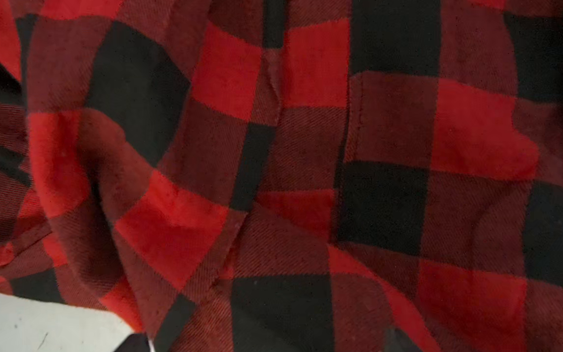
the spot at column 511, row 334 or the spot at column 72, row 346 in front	the spot at column 511, row 334
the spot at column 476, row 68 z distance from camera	15.2 centimeters
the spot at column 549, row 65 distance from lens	15.7 centimeters
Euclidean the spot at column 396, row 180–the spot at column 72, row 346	22.5 centimeters
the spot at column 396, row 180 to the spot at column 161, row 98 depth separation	2.9 centimeters
